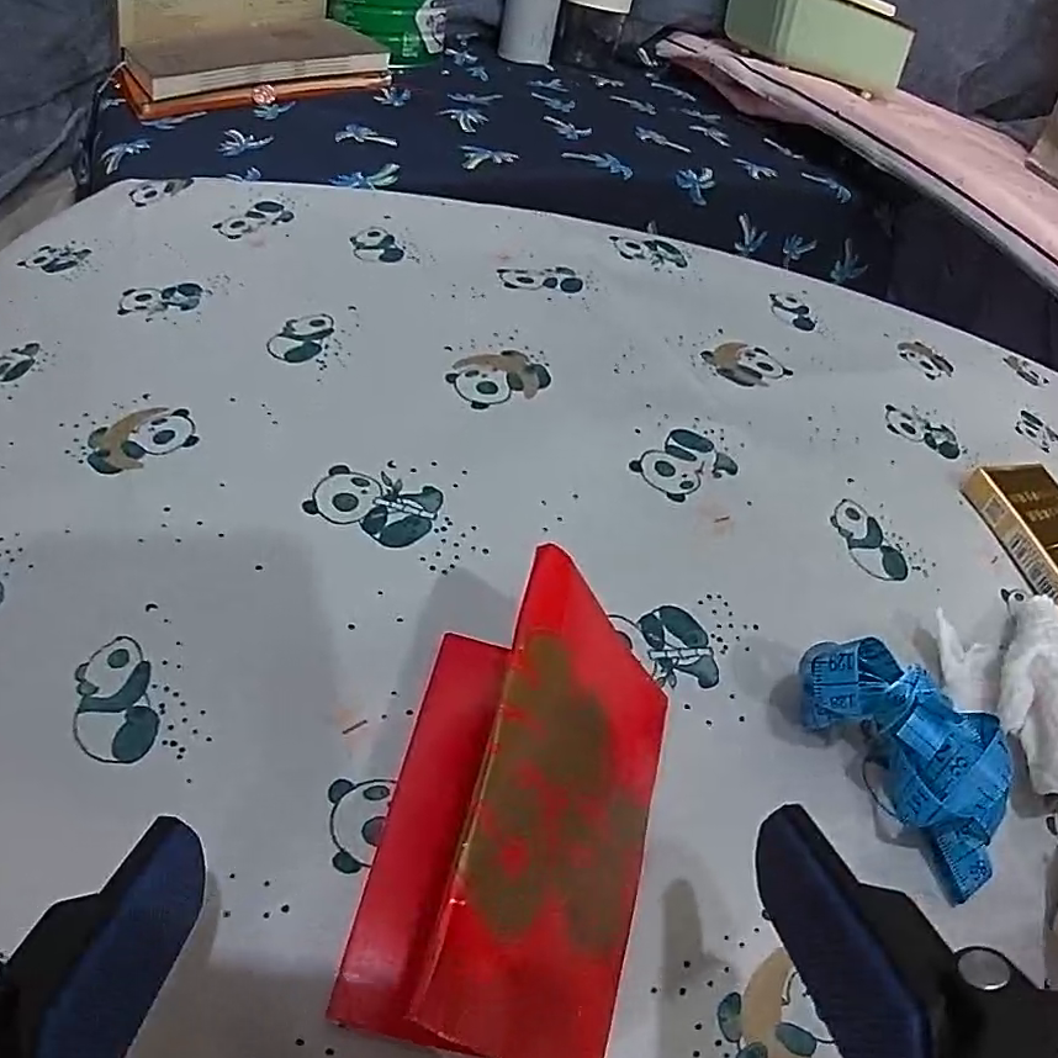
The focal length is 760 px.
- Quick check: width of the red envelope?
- around 5.0 cm
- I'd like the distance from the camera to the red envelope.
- around 10.1 cm
